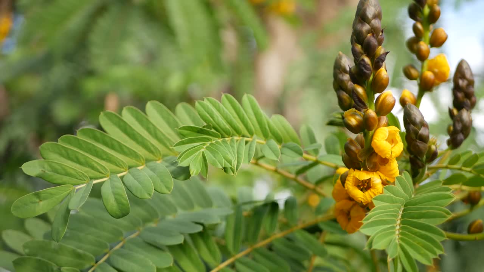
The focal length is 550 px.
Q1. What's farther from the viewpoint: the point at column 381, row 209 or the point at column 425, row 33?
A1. The point at column 425, row 33 is deeper.

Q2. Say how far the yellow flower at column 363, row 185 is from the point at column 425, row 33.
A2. roughly 16.9 cm

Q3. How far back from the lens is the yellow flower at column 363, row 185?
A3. It's roughly 41.6 cm from the lens.

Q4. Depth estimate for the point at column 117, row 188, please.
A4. Estimated at 41.0 cm.

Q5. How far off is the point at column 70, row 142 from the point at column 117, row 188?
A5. roughly 5.7 cm

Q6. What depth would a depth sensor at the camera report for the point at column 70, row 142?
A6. Looks like 43.1 cm.

